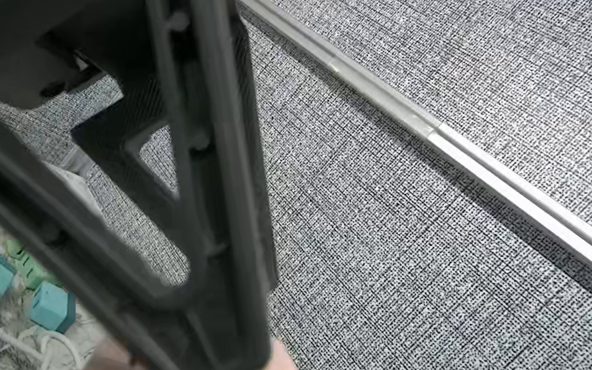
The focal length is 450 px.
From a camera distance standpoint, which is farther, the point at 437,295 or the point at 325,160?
the point at 325,160

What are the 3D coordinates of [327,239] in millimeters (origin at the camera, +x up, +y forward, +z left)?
(-70, 670, -37)

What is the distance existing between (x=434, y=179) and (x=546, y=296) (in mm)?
166

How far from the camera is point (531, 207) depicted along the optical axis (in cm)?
56.9

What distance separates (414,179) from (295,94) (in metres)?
0.24

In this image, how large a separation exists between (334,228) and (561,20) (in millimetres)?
378

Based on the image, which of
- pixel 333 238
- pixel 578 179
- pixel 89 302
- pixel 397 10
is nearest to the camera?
pixel 89 302

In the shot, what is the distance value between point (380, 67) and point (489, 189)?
9.17 inches

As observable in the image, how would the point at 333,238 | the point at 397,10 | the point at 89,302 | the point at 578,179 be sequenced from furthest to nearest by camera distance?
the point at 397,10
the point at 333,238
the point at 578,179
the point at 89,302

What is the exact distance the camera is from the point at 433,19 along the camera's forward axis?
0.71 m

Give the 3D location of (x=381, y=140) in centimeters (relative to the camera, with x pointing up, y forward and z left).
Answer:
(6.3, 68.6, -11.5)

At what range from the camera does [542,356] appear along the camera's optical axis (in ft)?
1.80

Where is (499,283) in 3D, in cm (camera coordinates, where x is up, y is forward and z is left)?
(-10.1, 58.3, -22.0)

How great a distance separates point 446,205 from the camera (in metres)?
0.63

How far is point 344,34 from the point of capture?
0.76 metres

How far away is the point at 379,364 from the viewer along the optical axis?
1.968 feet

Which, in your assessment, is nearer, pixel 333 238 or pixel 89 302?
pixel 89 302

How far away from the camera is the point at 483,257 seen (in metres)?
0.60

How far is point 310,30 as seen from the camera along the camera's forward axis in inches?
30.35

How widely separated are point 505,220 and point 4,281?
57.5 cm

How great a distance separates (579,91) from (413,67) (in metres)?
0.19

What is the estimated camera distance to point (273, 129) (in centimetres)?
76.0
